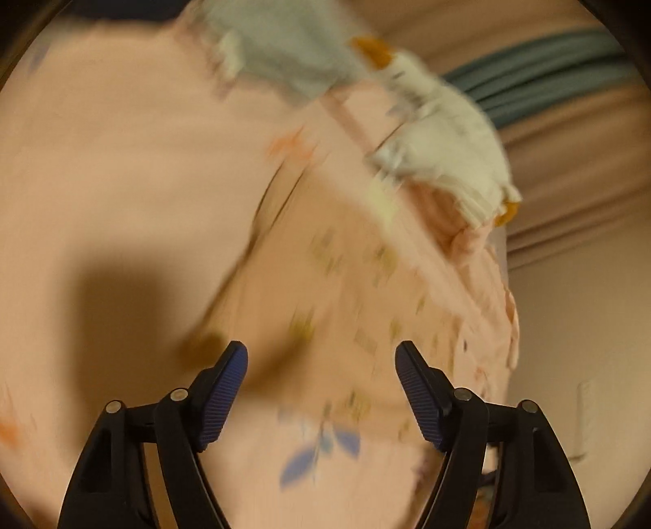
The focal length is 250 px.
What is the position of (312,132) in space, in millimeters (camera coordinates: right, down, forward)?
(-18, -195, 294)

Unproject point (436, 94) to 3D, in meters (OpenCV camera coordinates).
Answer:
(0.374, -0.617, 0.606)

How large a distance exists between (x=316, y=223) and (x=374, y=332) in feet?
0.45

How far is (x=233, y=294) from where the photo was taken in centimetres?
17.5

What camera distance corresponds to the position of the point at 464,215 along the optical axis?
396mm

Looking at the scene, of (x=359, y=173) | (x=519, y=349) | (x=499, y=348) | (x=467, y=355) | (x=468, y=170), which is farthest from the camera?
(x=519, y=349)

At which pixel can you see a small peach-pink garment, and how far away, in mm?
(346, 301), 257 mm

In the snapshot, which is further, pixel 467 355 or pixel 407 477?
pixel 467 355

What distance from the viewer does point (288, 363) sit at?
0.19 metres

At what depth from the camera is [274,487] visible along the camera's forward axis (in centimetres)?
14.3

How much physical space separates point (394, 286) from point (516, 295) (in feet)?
4.79

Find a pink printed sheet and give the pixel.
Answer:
[122, 163]

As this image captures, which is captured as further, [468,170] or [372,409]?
[468,170]

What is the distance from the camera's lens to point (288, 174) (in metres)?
0.25

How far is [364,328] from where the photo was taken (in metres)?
0.27

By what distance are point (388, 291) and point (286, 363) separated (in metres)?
0.18

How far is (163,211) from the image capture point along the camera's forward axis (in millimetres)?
147

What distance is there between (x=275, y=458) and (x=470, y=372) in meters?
0.49

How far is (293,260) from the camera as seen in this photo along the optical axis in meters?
0.22
